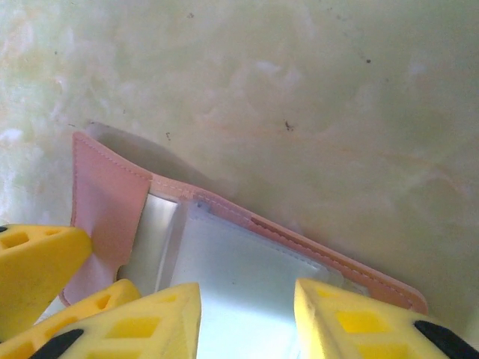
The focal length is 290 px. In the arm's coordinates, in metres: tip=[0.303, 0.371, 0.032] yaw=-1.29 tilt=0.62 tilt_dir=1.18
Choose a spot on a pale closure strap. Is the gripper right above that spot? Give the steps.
Pale closure strap: pixel (112, 187)
Going straight down, the gripper lands at: (264, 280)
Error right in the image ~ -0.073 m
Error up in the image ~ 0.032 m
Image right, in the arm's axes = (cos(yaw), sin(yaw)) = (cos(-1.29), sin(-1.29)) = (0.277, -0.961)
Image up, in the arm's axes = (-sin(yaw), cos(yaw)) = (0.961, 0.277)
Move = error right * image right + error up * image up = -0.073 * (0.277, -0.961) + 0.032 * (0.961, 0.277) = (0.011, 0.079) m
Goal = tip + move = (0.303, 0.371) + (0.011, 0.079) = (0.314, 0.450) m
Length of the move = sqrt(0.011**2 + 0.079**2) = 0.080 m
Lined up (within 0.02 m)? 0.080 >= 0.02, so no
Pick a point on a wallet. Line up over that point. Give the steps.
Wallet: pixel (163, 232)
Going straight down, the gripper lands at: (264, 280)
Error right in the image ~ -0.045 m
Error up in the image ~ 0.013 m
Image right, in the arm's axes = (cos(yaw), sin(yaw)) = (cos(-1.29), sin(-1.29)) = (0.277, -0.961)
Image up, in the arm's axes = (-sin(yaw), cos(yaw)) = (0.961, 0.277)
Move = error right * image right + error up * image up = -0.045 * (0.277, -0.961) + 0.013 * (0.961, 0.277) = (0.000, 0.047) m
Goal = tip + move = (0.303, 0.371) + (0.000, 0.047) = (0.303, 0.418) m
Length of the move = sqrt(0.000**2 + 0.047**2) = 0.047 m
Lined up before moving (within 0.02 m)? 0.047 >= 0.02, so no
